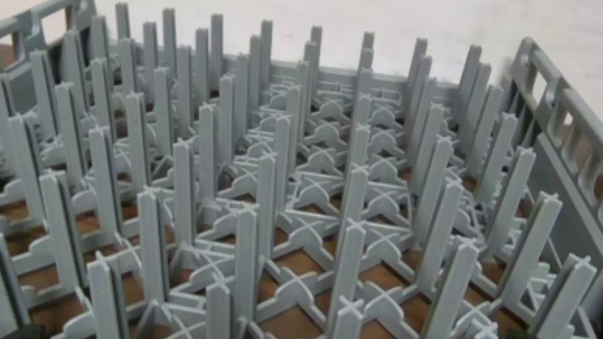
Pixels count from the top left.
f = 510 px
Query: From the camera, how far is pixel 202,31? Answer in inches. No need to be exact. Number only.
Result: 21
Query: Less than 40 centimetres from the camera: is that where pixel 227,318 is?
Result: Yes
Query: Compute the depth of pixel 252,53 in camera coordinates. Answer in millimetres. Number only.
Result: 506
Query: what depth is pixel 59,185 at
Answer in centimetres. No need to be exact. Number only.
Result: 26
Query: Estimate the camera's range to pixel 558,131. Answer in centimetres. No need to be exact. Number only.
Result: 41
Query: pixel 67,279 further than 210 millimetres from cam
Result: Yes
